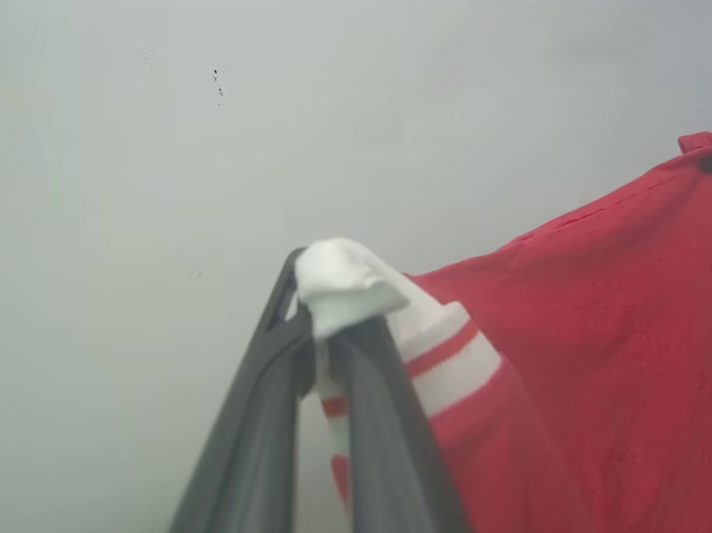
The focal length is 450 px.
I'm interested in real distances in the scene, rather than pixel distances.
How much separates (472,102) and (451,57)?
0.081 metres

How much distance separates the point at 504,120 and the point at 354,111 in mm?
267

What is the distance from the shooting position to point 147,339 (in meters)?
0.627

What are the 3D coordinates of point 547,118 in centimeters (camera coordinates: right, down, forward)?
(33.7, -26.2, 77.5)

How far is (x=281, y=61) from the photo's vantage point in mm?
629

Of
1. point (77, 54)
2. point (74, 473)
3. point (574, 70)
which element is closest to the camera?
point (77, 54)

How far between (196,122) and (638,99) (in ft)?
2.627

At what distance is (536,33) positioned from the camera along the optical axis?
0.748 m

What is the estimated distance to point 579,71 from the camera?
0.783m

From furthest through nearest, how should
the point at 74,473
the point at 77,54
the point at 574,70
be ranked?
the point at 574,70, the point at 74,473, the point at 77,54

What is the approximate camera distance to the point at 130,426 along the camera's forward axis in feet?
2.101

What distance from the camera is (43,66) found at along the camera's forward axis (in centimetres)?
53.8

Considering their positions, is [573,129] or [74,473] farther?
[573,129]

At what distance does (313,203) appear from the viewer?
0.670m

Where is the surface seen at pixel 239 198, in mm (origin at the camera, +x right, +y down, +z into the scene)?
(-167, -99, 636)

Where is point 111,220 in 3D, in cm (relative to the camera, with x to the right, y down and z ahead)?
(-32.9, -6.2, 58.9)

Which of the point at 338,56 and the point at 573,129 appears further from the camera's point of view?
the point at 573,129

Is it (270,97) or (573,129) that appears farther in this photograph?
(573,129)

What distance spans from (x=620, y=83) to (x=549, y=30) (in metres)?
0.179

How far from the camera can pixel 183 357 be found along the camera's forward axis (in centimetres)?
64.6

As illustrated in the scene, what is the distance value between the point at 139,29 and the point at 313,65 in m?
0.244

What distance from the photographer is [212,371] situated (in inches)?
26.06

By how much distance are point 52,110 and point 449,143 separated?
57.5 cm
